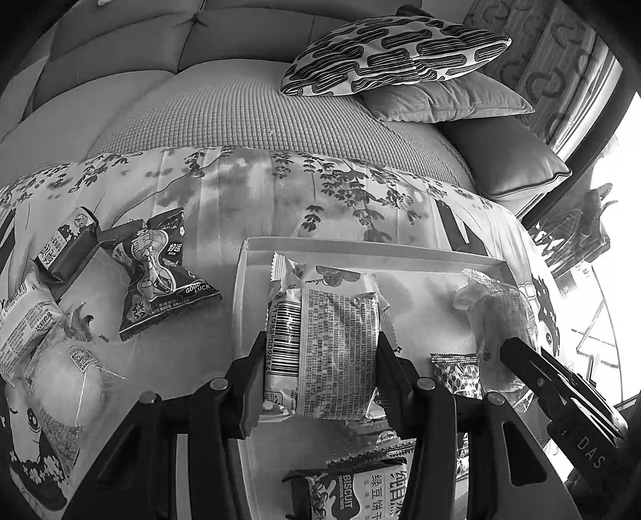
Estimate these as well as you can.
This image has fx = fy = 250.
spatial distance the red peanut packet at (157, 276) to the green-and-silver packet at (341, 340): 4 in
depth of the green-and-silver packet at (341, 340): 4 in
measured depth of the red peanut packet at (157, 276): 5 in
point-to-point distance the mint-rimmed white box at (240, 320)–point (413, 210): 9 in
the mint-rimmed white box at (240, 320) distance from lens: 6 in
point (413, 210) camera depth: 10 in
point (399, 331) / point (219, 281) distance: 6 in
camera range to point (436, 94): 13 in
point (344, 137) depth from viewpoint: 13 in
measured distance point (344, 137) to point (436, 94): 9 in
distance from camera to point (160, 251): 5 in
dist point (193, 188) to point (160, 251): 4 in
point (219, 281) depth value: 7 in
